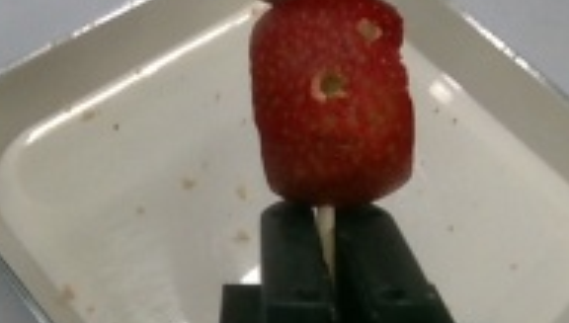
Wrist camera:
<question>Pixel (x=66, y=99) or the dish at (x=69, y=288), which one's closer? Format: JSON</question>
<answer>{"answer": "dish at (x=69, y=288)"}</answer>
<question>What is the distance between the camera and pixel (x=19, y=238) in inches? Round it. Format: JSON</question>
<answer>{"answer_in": 6}</answer>
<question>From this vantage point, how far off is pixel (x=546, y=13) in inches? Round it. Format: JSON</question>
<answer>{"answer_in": 10}</answer>
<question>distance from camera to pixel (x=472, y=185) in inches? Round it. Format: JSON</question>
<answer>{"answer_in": 7}</answer>
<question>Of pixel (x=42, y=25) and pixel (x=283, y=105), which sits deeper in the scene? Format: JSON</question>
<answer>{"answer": "pixel (x=42, y=25)"}</answer>
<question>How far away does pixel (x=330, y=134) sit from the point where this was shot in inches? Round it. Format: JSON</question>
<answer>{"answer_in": 4}</answer>
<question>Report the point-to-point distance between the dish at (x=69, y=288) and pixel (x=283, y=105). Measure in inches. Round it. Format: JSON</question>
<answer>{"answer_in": 3}</answer>
